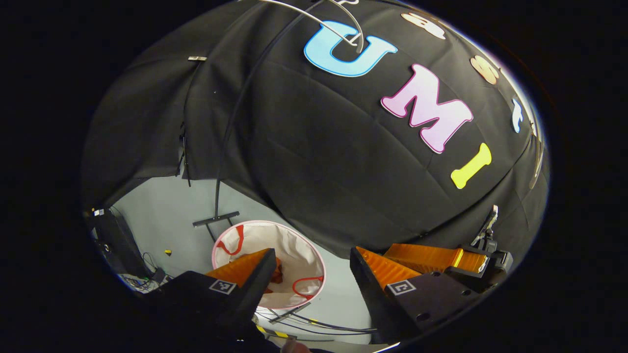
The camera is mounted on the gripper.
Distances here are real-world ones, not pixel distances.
distance point (263, 214) to point (341, 268): 27 inches
camera range gap point (225, 127) over point (393, 158): 6 inches
distance camera to point (354, 111): 20 inches
estimated 3D distance, point (210, 115) to point (393, 158): 36 inches
farther one between point (263, 214) and point (210, 115): point (263, 214)
camera range to point (341, 268): 36 inches
